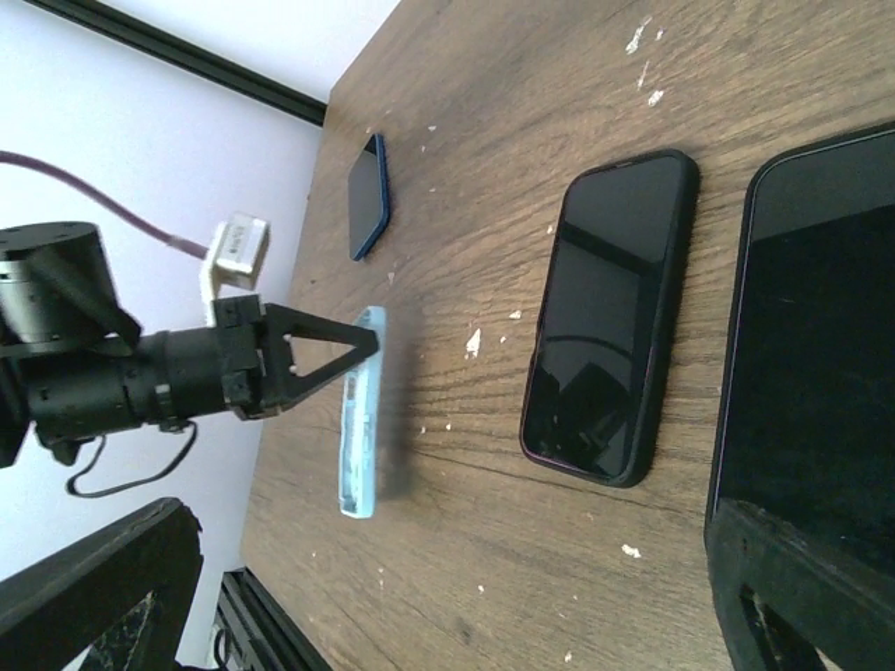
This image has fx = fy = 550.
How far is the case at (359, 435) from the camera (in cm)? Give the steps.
True size ~ 15.3 cm
Opposite edges: (354, 518), (368, 307)
Apparent size = sqrt((368 - 354)**2 + (518 - 307)**2) = 211 px
Distance = focal length * true size / apparent size = 550 * 15.3 / 211 = 39.9 cm
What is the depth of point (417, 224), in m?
0.47
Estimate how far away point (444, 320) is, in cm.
39.8
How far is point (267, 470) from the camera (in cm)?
69.7
